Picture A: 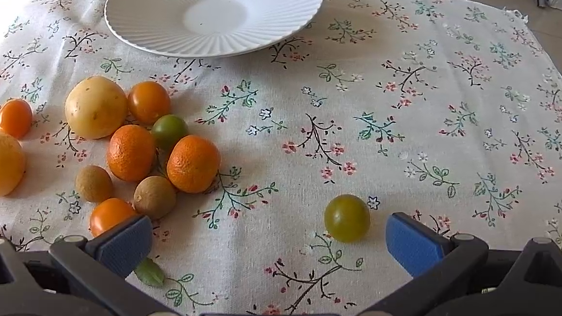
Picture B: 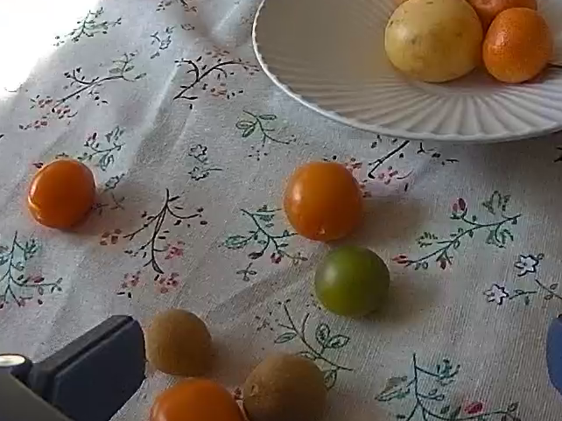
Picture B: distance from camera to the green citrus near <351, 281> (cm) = 23.4
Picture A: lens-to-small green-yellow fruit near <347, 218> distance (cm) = 20.5
